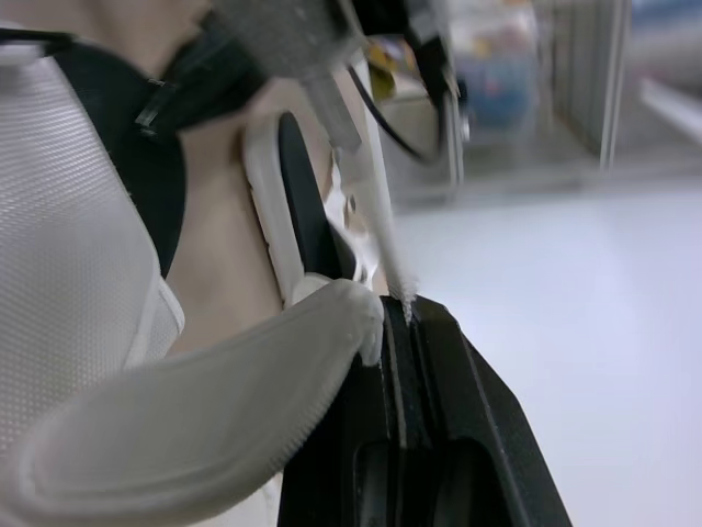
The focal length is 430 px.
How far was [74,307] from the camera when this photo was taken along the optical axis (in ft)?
0.44

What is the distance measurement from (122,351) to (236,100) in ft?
0.35

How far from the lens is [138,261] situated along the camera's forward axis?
0.16 metres

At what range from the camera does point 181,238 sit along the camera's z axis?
0.22 meters

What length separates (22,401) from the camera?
11.4 cm

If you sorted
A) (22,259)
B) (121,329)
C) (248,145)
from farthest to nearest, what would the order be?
1. (248,145)
2. (121,329)
3. (22,259)

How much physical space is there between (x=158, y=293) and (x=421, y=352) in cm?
14.1

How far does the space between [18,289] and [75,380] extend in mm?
32

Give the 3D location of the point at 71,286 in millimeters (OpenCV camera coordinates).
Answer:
(-88, 6, 134)

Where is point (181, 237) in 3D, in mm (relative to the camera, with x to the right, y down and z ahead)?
(-86, -14, 218)

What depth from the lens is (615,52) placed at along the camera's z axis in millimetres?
899

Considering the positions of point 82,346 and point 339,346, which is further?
point 82,346

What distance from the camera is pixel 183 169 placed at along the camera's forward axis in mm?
196

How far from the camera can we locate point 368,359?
6.4cm

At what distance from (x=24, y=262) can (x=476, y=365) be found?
12.5cm

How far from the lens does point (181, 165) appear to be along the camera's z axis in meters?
0.19

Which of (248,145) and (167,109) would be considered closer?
(167,109)

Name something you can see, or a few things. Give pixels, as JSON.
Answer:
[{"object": "thin white strap", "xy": [369, 209]}]
